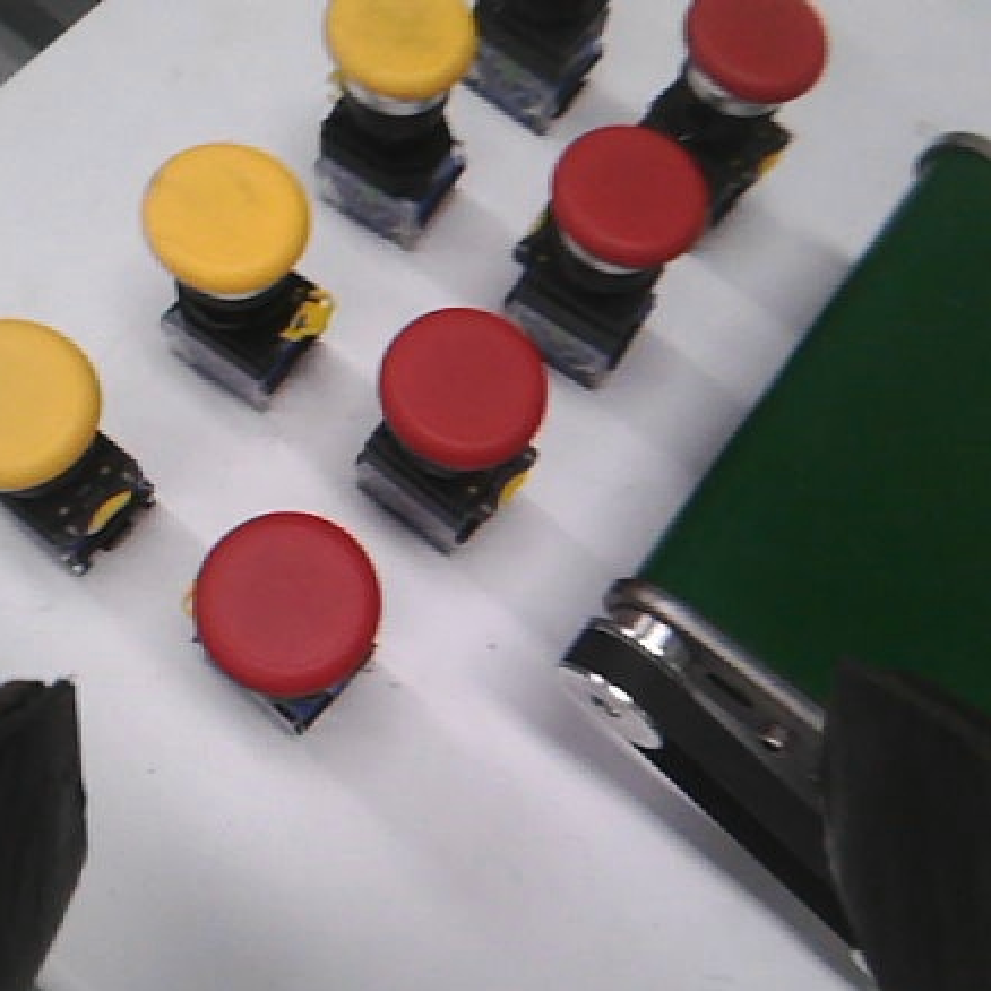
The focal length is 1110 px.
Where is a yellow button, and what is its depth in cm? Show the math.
Pixel: (5, 406)
Endpoints: (5, 320), (5, 489)
Size in pixels = 489 - 320 = 169 px
Actual size ≈ 3.7 cm
Depth = focal length * actual size / size in pixels = 1110 * 3.7 / 169 = 24.3 cm
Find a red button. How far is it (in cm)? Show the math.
Pixel: (286, 589)
Endpoints: (286, 512), (286, 697)
Size in pixels = 697 - 512 = 185 px
Actual size ≈ 3.8 cm
Depth = focal length * actual size / size in pixels = 1110 * 3.8 / 185 = 22.8 cm
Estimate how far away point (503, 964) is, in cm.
27.8
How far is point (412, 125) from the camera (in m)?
0.29
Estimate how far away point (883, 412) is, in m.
0.26
